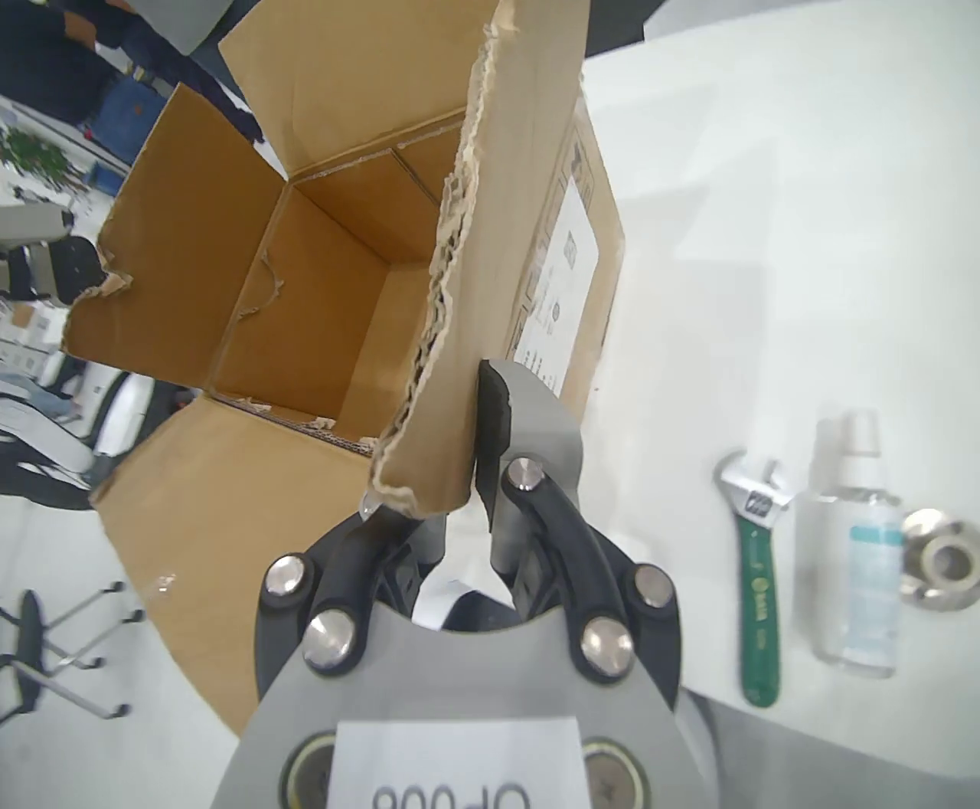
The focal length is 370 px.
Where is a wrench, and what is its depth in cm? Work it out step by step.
Pixel: (756, 504)
Endpoints: (753, 477), (779, 688)
Apparent size = √((779 − 753)² + (688 − 477)²) = 213 px
Real size ≈ 12.5 cm
Depth = focal length × real size ÷ apparent size = 370 × 12.5 ÷ 213 = 21.7 cm
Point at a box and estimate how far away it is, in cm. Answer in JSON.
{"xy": [334, 304], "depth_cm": 41.9}
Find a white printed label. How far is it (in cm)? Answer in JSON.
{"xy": [529, 762], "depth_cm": 4.4}
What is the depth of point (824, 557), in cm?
20.3
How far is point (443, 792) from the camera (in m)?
0.042
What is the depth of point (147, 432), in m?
1.719
